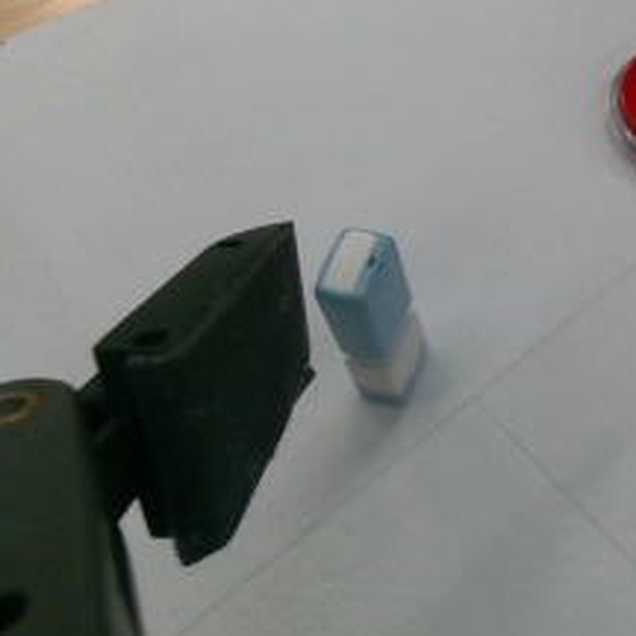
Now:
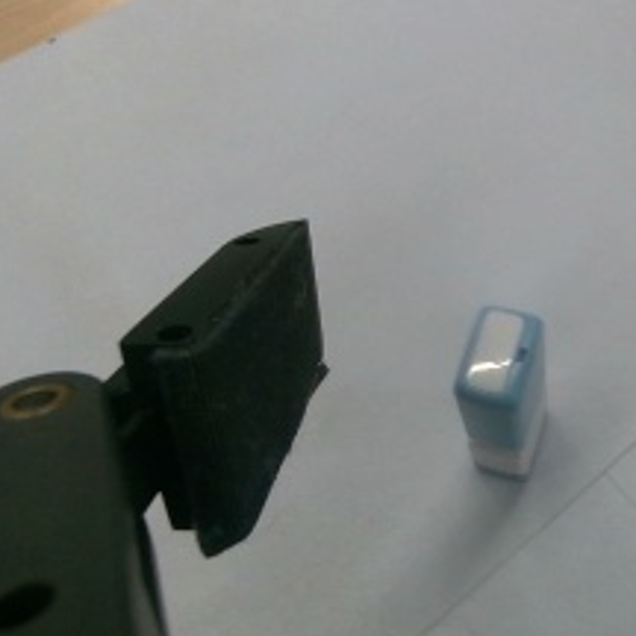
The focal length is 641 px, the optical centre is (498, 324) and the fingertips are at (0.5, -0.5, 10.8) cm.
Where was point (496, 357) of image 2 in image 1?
[350, 265]
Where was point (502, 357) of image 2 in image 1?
[355, 265]
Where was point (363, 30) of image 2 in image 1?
[291, 37]
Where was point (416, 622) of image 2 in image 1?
[298, 525]
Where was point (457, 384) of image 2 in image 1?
[316, 287]
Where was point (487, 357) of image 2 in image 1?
[342, 265]
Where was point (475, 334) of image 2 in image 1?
[334, 248]
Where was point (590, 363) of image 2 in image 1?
[467, 307]
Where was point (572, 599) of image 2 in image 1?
[439, 502]
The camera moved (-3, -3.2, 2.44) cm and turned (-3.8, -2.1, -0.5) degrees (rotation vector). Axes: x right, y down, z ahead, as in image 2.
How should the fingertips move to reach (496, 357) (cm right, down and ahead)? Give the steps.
Same point in image 1: (350, 265)
Lens distortion: small
Corrected for the turn = (350, 265) rotated by (3.8, 2.1, 0.5) degrees = (374, 221)
Disparity in y = 221 - 357 = -136 px
Pixels from centre = 221 - 324 = -103 px
Depth = (focal length × move down - pixels from centre × move ahead) / disparity = (641 × (-3.2) - (-103) × 2.44) / (-136) = (-2051.2 - (-251.32)) / (-136) = -1799.88 / (-136) = 13.2 cm
Right of the camera = (x - centre x) × depth / focal length = (496 - 498) × 13.2 / 641 = 0.0 cm
Down from the camera = (y - centre y) × depth / focal length = (357 - 324) × 13.2 / 641 = 0.7 cm
From the fingertips = (right, down, depth) - fingertips = (0.0, 0.7, 13.2) - (0.5, -0.5, 10.8) = (-0.5, 1.2, 2.4) cm
Between the fingers? no
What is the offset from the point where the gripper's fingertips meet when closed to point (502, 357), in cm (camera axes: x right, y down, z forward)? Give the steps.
Same point in image 1: (355, 265)
Lens distortion: small
Corrected for the turn = (355, 265) rotated by (3.8, 2.1, 0.5) degrees = (379, 221)
Disparity in y = 221 - 357 = -136 px
Pixels from centre = 221 - 324 = -103 px
Depth = (focal length × move down - pixels from centre × move ahead) / disparity = (641 × (-3.2) - (-103) × 2.44) / (-136) = (-2051.2 - (-251.32)) / (-136) = -1799.88 / (-136) = 13.2 cm
Right of the camera = (x - centre x) × depth / focal length = (502 - 498) × 13.2 / 641 = 0.1 cm
Down from the camera = (y - centre y) × depth / focal length = (357 - 324) × 13.2 / 641 = 0.7 cm
From the fingertips = (right, down, depth) - fingertips = (0.1, 0.7, 13.2) - (0.5, -0.5, 10.8) = (-0.4, 1.2, 2.4) cm
Between the fingers? no
